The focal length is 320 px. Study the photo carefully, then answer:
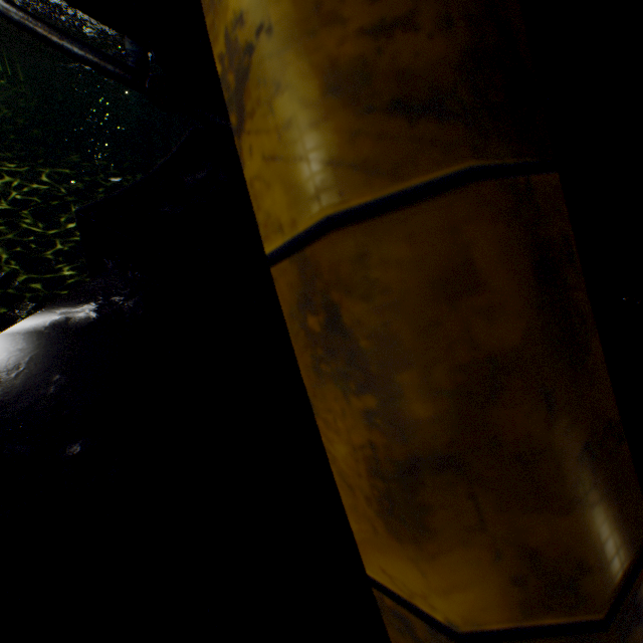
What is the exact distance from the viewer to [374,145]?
1.07 feet

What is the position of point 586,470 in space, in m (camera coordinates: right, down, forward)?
(0.29, 0.16, 0.35)

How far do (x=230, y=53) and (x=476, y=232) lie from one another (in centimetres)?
39

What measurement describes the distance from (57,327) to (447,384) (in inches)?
97.6

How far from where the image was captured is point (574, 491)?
336 mm

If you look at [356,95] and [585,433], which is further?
[585,433]

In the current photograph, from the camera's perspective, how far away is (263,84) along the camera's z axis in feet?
1.23

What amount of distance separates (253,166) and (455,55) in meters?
0.26

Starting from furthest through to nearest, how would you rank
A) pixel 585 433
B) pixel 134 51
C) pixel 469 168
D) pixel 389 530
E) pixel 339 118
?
pixel 134 51, pixel 389 530, pixel 585 433, pixel 339 118, pixel 469 168

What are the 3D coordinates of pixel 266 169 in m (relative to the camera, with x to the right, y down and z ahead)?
(-0.07, -0.19, 0.41)

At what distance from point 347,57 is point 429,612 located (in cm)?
64

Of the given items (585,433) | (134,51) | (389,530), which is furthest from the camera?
(134,51)

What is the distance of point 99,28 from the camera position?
10406 millimetres

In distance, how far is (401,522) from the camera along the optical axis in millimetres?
386

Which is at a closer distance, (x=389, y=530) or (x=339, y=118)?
(x=339, y=118)

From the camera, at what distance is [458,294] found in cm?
33

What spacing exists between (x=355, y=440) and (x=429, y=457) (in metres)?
0.10

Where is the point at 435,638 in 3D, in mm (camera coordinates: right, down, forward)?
(142, 395, 401)

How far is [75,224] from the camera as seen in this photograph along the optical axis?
9.59 meters

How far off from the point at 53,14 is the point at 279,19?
1645 cm

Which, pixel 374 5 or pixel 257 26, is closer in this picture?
pixel 374 5

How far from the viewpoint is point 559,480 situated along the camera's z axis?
0.33 m

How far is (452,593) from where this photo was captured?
1.19 ft
